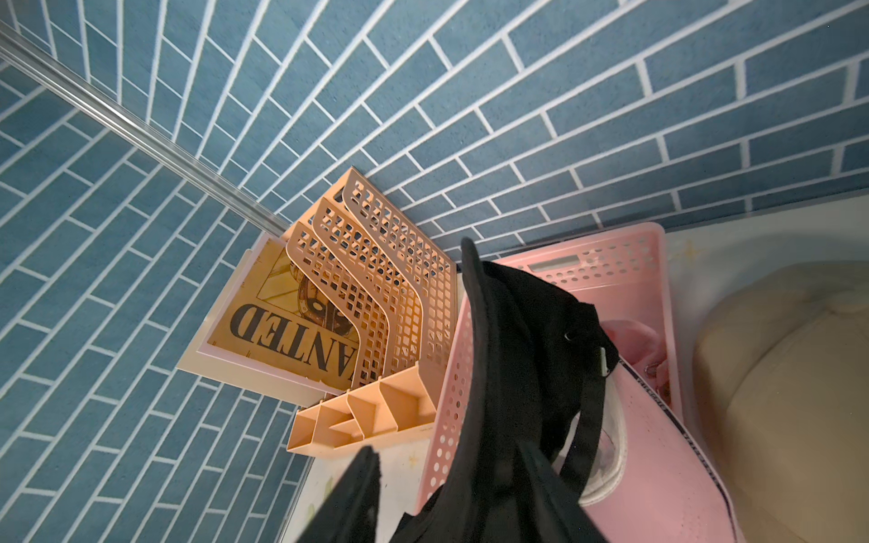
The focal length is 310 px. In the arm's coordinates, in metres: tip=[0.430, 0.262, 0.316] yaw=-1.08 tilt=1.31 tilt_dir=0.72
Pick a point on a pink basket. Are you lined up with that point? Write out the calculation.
Pink basket: pixel (608, 266)
Spot straight below the gripper: (447, 458)
Offset right in the picture ≈ 0.061 m
Offset up in the picture ≈ 0.261 m
Picture right, in the arm's axes = (cos(yaw), sin(yaw)) = (cos(-1.08), sin(-1.08)) = (0.471, -0.882)
Picture up, in the arm's axes = (-sin(yaw), cos(yaw)) = (0.882, 0.471)
Move = offset right × picture right + offset up × picture up = 0.061 × (0.471, -0.882) + 0.261 × (0.882, 0.471) = (0.259, 0.069) m
Goal = tip + move = (0.430, 0.262) + (0.259, 0.069) = (0.689, 0.331) m
Length of the move = √(0.259² + 0.069²) = 0.268 m
Lined up (within 0.02 m)? 0.268 ≥ 0.02, so no
